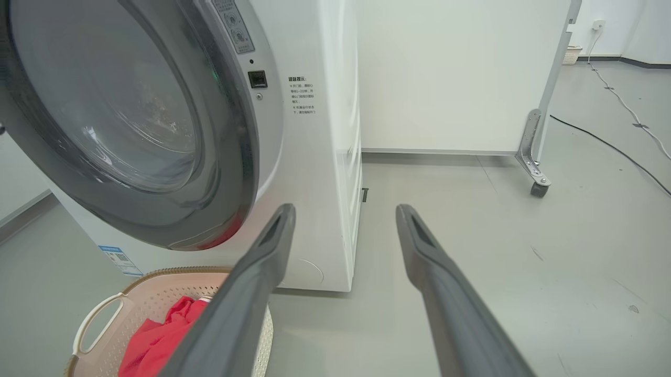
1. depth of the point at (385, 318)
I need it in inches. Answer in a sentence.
From the viewpoint of this photo, the point at (385, 318) is 20 inches away.
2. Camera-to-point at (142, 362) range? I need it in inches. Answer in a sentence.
By my estimate, the point at (142, 362) is 13 inches from the camera.
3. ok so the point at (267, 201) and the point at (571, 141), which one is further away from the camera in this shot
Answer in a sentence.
Of the point at (267, 201) and the point at (571, 141), the more remote from the camera is the point at (571, 141).
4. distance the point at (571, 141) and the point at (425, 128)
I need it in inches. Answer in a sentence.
In the real scene, the point at (571, 141) and the point at (425, 128) are separated by 28 inches, point to point.
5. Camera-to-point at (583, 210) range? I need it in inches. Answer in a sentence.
The depth of the point at (583, 210) is 29 inches.
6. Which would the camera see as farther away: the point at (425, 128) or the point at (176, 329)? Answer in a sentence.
Looking at the point at (425, 128) and the point at (176, 329), the one further back is the point at (425, 128).
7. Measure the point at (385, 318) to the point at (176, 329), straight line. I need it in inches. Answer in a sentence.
The point at (176, 329) lies at a distance from the point at (385, 318) of about 15 inches.
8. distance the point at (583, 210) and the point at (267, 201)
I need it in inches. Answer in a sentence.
Between the point at (583, 210) and the point at (267, 201), the distance is 35 inches.
